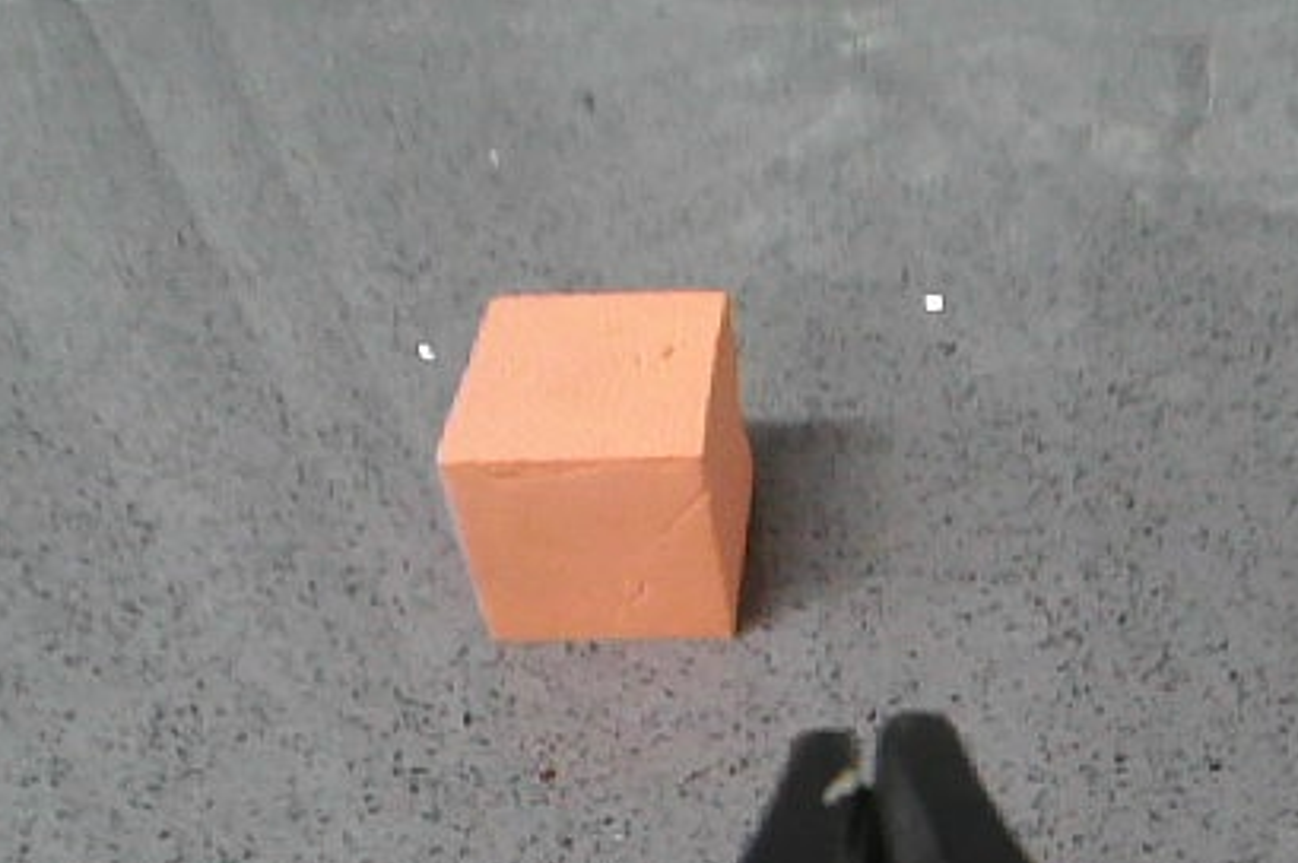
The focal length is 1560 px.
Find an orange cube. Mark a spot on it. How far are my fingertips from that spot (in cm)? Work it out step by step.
Where the fingertips would meet: at (905, 845), depth: about 11.7 cm
Orange cube: at (598, 471), depth: about 34.6 cm
Forward = object depth - fingertip depth = 34.6 - 11.7 = 22.9 cm
Right of the fingertips: about -6.2 cm
Down from the fingertips: about -2.0 cm
Distance = sqrt(forward^2 + right^2 + down^2) = sqrt(22.9^2 + (-6.2)^2 + (-2.0)^2) = 23.8 cm
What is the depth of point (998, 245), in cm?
50.0
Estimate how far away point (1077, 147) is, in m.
0.540
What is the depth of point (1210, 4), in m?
0.614
